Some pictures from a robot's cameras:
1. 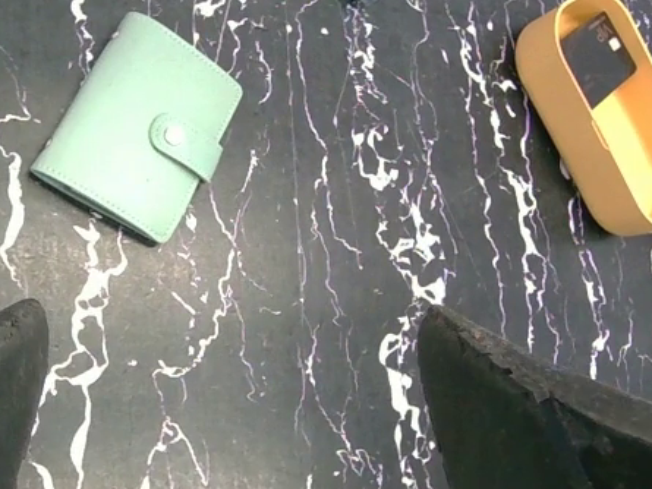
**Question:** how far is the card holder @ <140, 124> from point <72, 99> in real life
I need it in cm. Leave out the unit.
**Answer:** 3.9

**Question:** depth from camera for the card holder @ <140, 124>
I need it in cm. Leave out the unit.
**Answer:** 31.8

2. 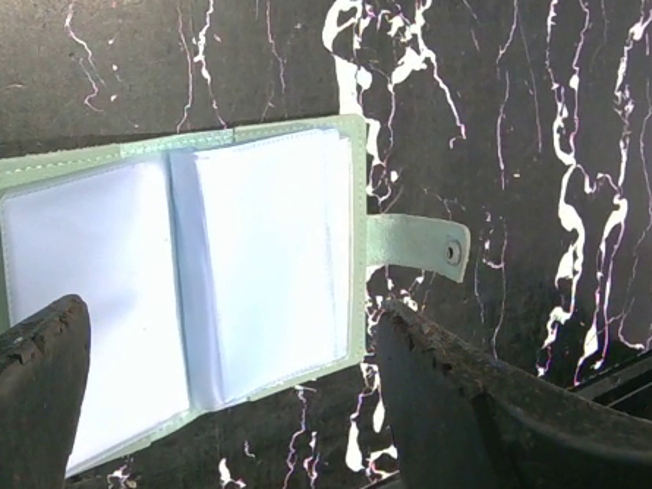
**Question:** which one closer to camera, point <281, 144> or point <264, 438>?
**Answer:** point <281, 144>

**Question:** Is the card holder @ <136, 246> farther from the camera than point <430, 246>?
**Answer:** No

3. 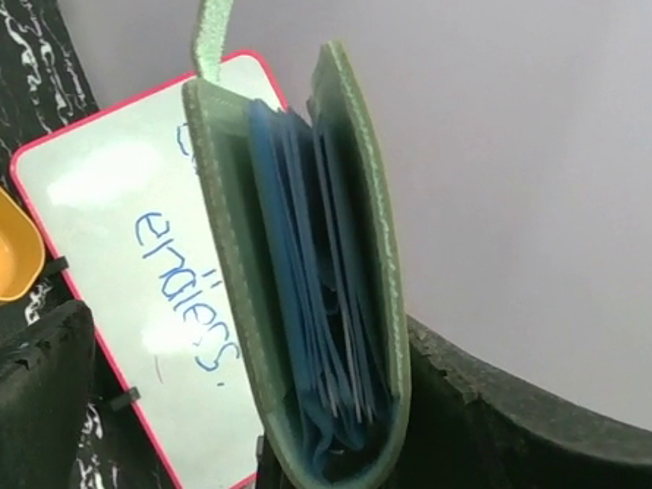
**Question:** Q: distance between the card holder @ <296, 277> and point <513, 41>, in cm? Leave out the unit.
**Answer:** 65.2

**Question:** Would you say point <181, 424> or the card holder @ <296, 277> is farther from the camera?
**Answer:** point <181, 424>

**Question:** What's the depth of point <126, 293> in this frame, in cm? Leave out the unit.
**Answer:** 63.5

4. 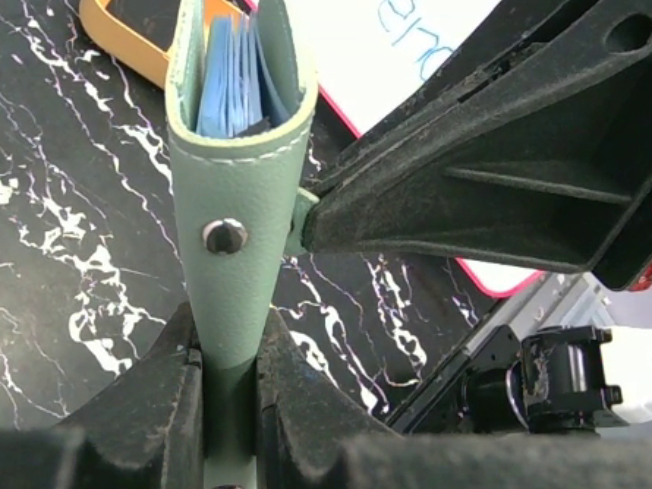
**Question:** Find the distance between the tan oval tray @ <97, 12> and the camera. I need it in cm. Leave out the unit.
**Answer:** 48.0

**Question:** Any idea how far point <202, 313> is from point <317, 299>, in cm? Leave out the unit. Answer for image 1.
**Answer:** 7.3

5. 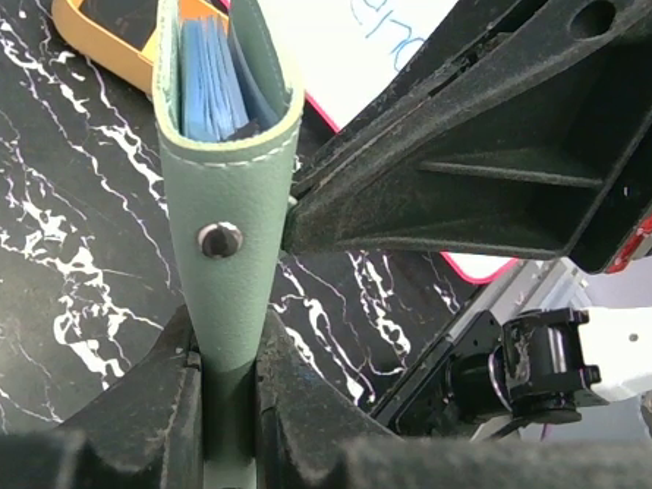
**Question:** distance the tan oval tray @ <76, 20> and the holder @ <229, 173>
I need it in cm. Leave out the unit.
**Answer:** 46.4

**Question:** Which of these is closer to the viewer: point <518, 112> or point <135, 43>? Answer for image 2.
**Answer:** point <135, 43>

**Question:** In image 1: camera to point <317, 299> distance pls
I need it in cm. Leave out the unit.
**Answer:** 38.0

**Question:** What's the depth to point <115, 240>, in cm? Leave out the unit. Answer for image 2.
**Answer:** 19.4

